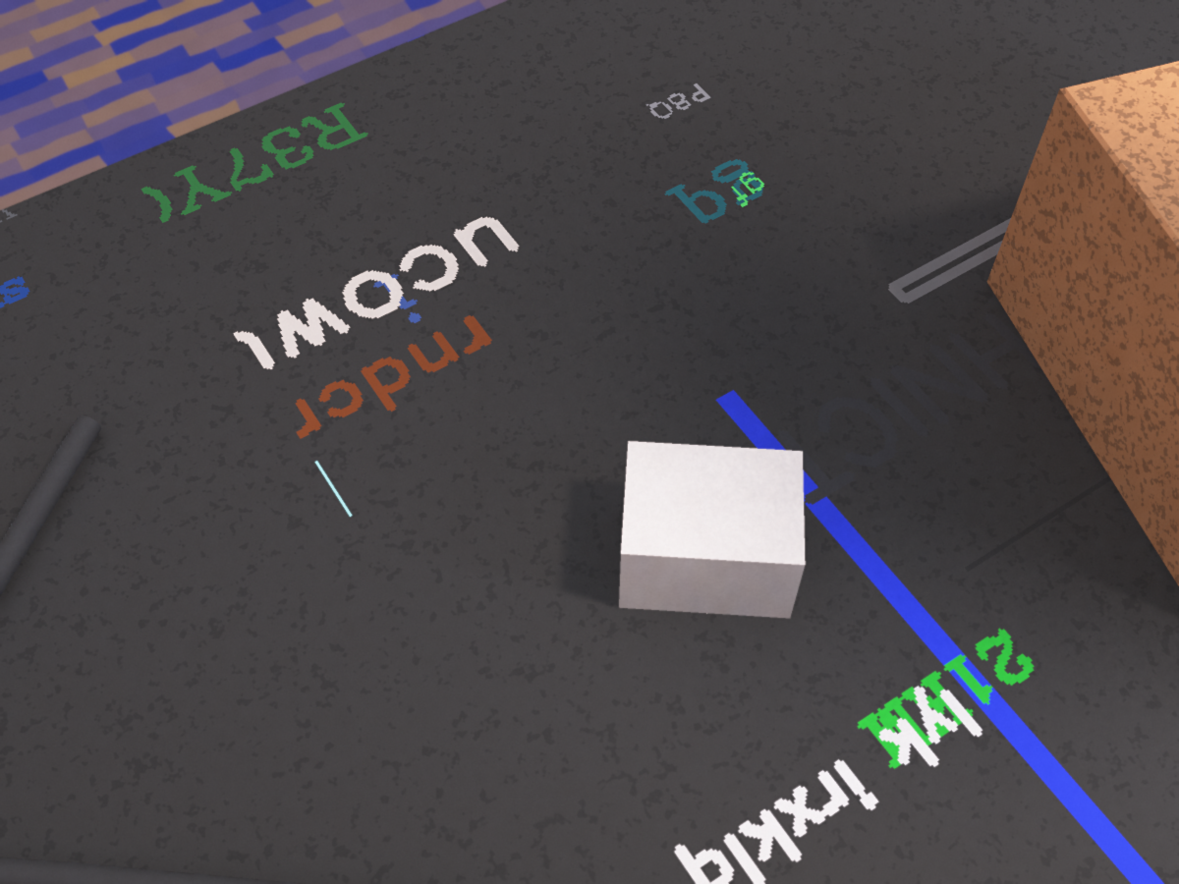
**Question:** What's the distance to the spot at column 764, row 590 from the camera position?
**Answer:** about 29.2 centimetres

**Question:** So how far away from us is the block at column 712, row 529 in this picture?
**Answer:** about 28.6 centimetres

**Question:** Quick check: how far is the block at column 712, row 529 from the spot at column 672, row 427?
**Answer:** about 5.0 centimetres

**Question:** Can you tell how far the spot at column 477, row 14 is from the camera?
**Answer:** about 41.7 centimetres

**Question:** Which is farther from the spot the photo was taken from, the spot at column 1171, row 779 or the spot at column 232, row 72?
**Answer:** the spot at column 232, row 72

